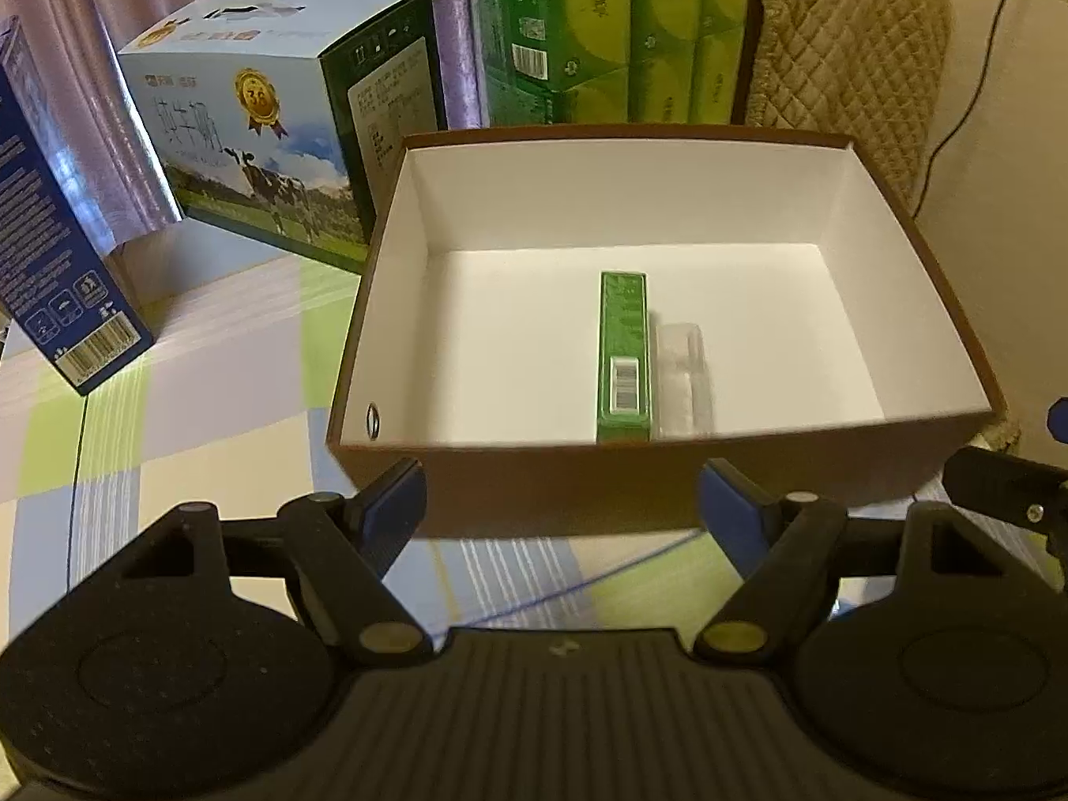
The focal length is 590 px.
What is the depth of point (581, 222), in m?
0.46
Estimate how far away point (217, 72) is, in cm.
34.2
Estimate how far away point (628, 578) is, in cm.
31.5
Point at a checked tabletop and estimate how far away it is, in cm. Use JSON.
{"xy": [208, 362], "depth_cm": 40.5}
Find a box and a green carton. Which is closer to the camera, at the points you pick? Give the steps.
Box: pixel (658, 465), depth ~ 25.4 cm
Green carton: pixel (622, 351), depth ~ 34.4 cm
Compare the depths: 25.4 < 34.4
Closer: box
